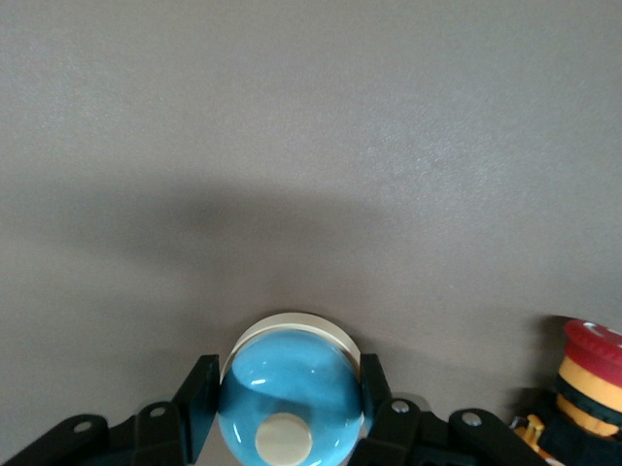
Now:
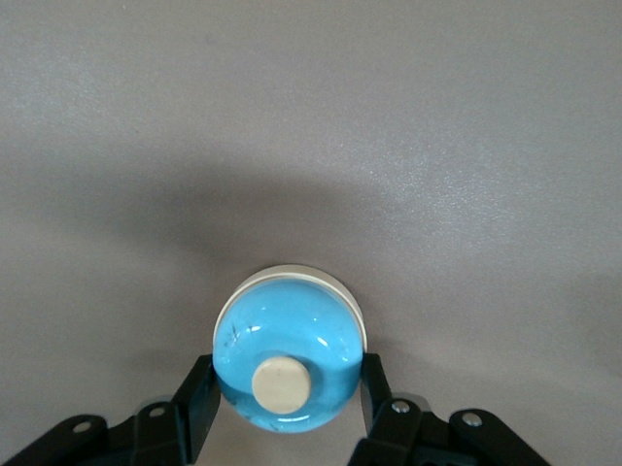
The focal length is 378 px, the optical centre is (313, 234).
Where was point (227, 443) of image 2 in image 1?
[287, 276]
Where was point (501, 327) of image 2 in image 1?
[564, 129]
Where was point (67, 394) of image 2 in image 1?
[120, 237]
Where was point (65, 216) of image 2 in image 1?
[109, 46]
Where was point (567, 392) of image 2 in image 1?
out of view
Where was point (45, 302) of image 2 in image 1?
[93, 140]
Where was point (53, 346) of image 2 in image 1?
[104, 186]
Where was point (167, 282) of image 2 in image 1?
[217, 108]
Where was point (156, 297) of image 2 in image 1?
[206, 125]
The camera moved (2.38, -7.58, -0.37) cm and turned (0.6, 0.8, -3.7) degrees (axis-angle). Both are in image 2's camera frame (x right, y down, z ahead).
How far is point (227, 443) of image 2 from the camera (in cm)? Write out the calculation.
In image 1: (287, 276)
Lens distortion: small
Without the rotation = (287, 276) rotated by (-0.6, -0.8, 3.7) degrees = (279, 278)
Shift in y = 278 - 443 = -165 px
Pixels from centre = 278 - 234 = 44 px
Depth = (focal length * move down - pixels from centre * move ahead) / shift = (378 * (-7.58) - 44 * (-0.37)) / (-165) = (-2865.24 - (-16.28)) / (-165) = -2848.96 / (-165) = 17.3 cm
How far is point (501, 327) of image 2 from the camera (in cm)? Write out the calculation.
In image 1: (564, 129)
Lens distortion: small
Without the rotation = (564, 129) rotated by (-0.6, -0.8, 3.7) degrees = (562, 150)
Shift in y = 150 - 327 = -177 px
Pixels from centre = 150 - 234 = -84 px
Depth = (focal length * move down - pixels from centre * move ahead) / shift = (378 * (-7.58) - (-84) * (-0.37)) / (-177) = (-2865.24 - 31.08) / (-177) = -2896.32 / (-177) = 16.4 cm
